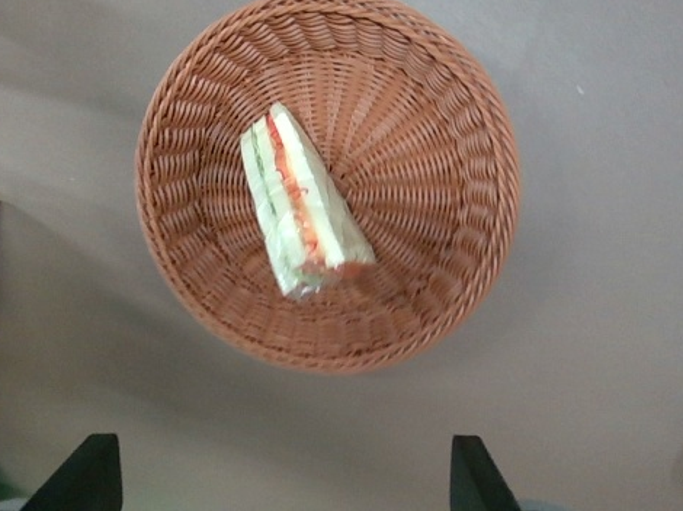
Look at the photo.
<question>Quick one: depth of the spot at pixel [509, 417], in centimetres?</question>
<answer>About 52.7 cm.</answer>
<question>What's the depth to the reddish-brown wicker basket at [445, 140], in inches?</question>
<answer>About 17.6 in.</answer>
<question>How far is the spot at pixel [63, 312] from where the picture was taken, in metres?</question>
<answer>About 0.540 m.</answer>
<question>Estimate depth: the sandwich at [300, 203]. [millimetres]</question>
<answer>About 389 mm.</answer>
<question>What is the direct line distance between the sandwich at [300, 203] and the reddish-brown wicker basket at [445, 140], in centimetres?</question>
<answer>About 13.6 cm.</answer>
